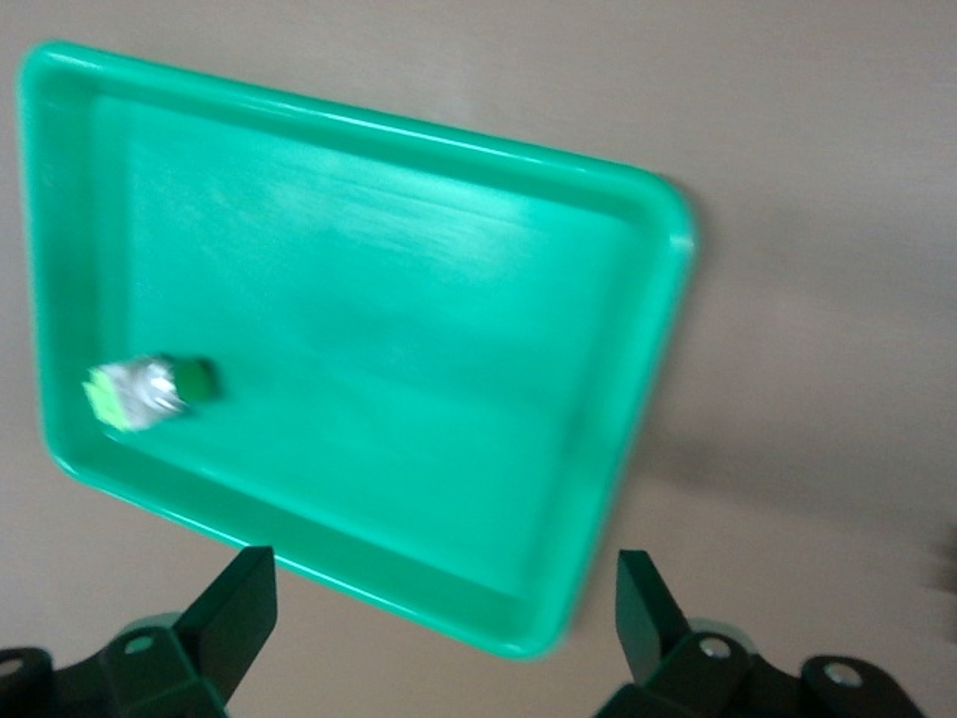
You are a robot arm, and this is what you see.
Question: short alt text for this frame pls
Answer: Small silver and green object in a green tray

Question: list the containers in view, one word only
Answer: Tray

Question: Need to know: does aligning with the spot at column 142, row 392 require a leftward move of the jaws?
Answer: Yes.

Question: What's the forward offset of the spot at column 142, row 392 from the fingertips along the tool axis? Answer in centimeters. Tell me briefly.
Answer: Roughly 16 cm ahead of the tips.

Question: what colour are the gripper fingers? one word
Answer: Black

